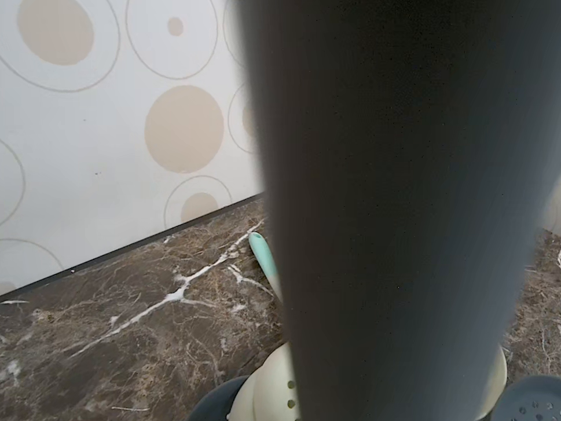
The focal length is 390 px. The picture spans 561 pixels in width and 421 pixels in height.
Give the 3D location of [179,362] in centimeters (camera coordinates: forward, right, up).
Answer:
(37.3, -8.7, -13.0)

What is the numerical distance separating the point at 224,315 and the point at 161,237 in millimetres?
155

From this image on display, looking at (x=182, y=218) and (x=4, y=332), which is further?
(x=182, y=218)

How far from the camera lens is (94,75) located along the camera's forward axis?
46.0 cm

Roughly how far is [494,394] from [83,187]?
47.6 centimetres

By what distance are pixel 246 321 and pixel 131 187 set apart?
0.225 metres

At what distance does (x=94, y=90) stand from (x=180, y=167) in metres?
0.127

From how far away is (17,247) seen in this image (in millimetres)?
474

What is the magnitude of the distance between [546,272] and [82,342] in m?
0.549

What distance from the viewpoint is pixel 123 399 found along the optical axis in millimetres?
344

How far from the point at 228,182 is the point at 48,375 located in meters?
0.324

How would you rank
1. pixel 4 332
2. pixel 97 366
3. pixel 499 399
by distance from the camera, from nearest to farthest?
1. pixel 499 399
2. pixel 97 366
3. pixel 4 332

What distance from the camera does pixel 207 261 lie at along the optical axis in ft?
1.597

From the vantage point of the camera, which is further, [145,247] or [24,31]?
[145,247]

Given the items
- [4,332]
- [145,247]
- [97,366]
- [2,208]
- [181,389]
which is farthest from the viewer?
[145,247]

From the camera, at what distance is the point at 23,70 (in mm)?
424

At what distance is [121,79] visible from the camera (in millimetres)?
477

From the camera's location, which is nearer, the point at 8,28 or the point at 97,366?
the point at 97,366

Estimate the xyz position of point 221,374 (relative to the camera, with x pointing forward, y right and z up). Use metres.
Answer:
(0.360, -0.050, -0.139)

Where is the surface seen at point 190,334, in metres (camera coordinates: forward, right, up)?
(0.397, -0.083, -0.113)

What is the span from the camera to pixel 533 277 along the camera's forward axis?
46.4cm

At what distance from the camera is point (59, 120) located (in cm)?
45.7

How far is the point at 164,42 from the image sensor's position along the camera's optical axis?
488mm
